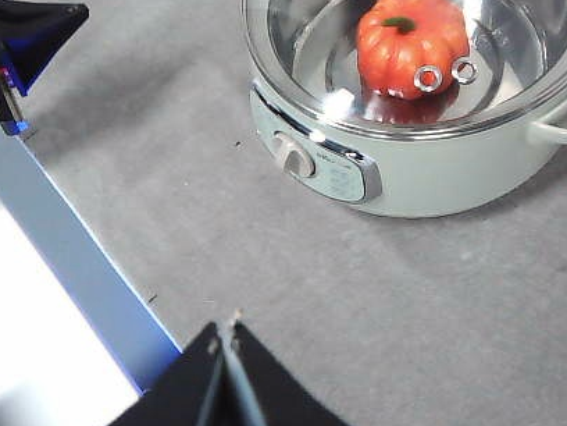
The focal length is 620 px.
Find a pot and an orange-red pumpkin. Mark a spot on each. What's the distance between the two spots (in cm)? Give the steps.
Pot: at (437, 170), depth ≈ 40.5 cm
Orange-red pumpkin: at (409, 41), depth ≈ 43.9 cm
Offset in the image plane ≈ 9.3 cm
Depth offset = 43.9 - 40.5 = 3.4 cm
Total distance = √(offset in the image plane² + depth offset²) = √(9.3² + 3.4²) = 9.9 cm
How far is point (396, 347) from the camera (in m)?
0.461
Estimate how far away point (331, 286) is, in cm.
49.1
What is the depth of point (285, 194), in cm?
53.4
